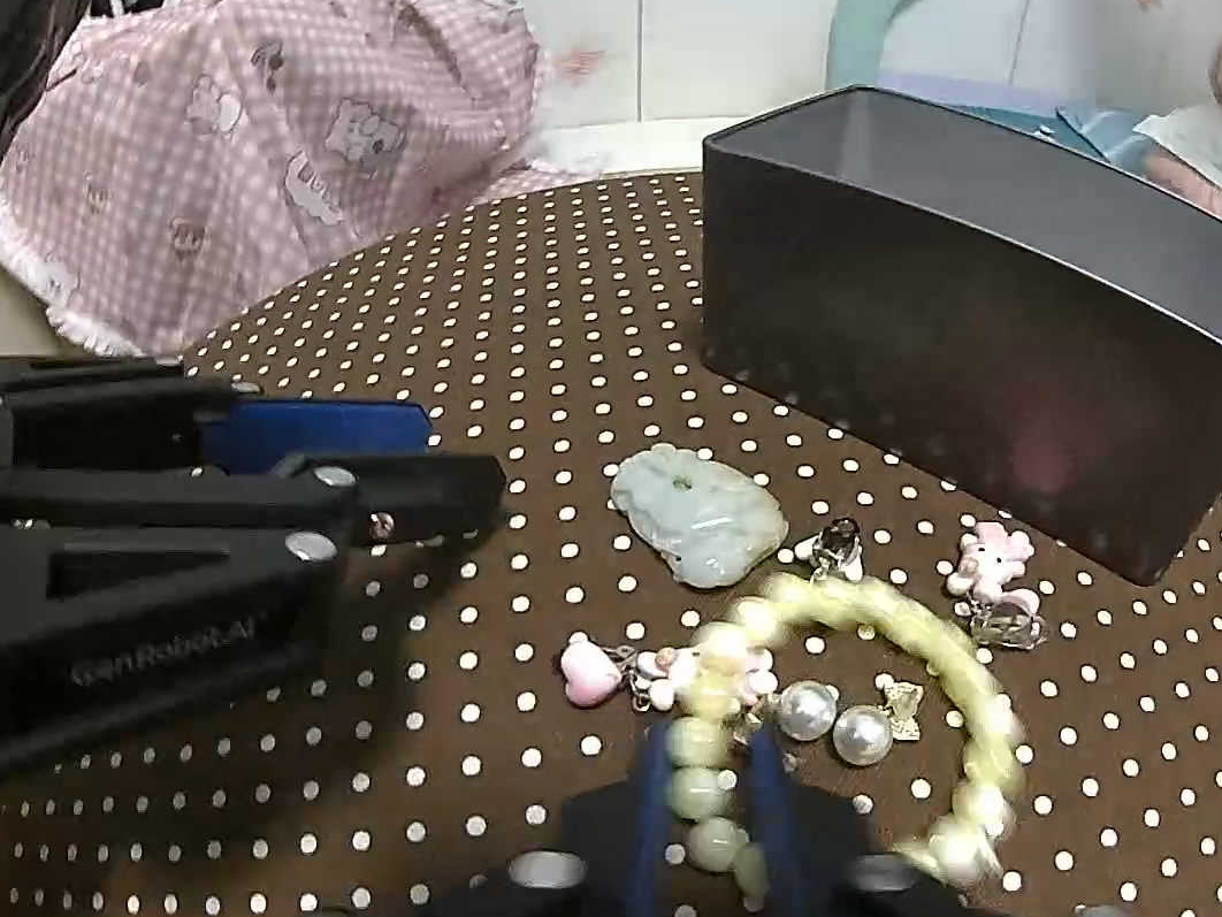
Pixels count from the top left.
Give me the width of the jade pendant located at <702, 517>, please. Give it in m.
0.028
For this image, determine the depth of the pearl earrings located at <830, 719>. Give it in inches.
5.2
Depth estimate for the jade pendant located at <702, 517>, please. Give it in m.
0.159
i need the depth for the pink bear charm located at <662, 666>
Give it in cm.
13.5
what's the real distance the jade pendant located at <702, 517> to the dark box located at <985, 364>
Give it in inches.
2.9
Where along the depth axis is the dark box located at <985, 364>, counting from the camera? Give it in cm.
14.8
